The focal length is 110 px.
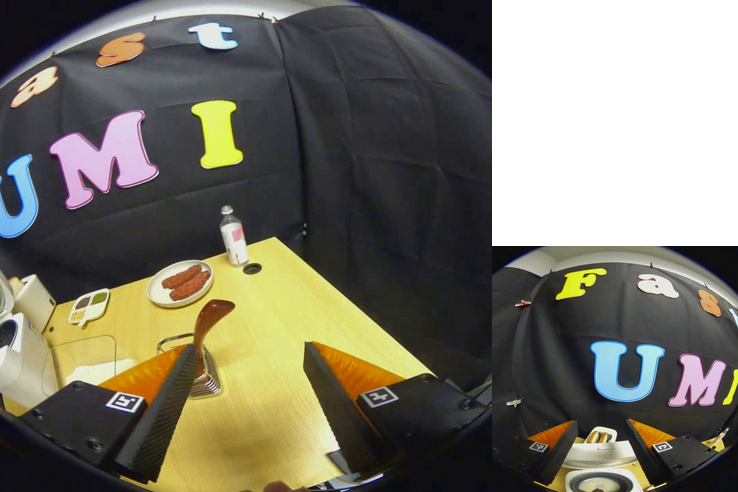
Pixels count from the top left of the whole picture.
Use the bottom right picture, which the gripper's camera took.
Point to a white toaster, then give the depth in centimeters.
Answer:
(599,436), 39.4 centimeters

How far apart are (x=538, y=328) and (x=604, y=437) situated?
2.335 ft

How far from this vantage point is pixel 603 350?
475 millimetres

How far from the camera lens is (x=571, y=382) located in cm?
50.8

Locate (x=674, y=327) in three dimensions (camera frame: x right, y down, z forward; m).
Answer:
(0.284, -0.217, 0.423)

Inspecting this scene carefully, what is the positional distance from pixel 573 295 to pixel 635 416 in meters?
0.799

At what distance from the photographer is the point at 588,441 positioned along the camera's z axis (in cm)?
34.0

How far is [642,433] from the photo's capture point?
3.98 inches

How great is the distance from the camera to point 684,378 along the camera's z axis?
44.7 centimetres

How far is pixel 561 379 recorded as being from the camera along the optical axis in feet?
1.654

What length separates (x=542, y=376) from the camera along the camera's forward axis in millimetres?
504

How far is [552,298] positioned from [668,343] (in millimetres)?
700

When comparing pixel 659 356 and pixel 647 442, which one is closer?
pixel 647 442

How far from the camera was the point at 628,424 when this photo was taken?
12.9 cm

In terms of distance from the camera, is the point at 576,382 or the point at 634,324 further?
the point at 576,382

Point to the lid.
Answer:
(599, 454)

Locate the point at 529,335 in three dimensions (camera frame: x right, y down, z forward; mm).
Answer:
(-490, -231, 469)

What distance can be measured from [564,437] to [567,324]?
1.793 ft

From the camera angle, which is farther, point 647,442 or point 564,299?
point 564,299
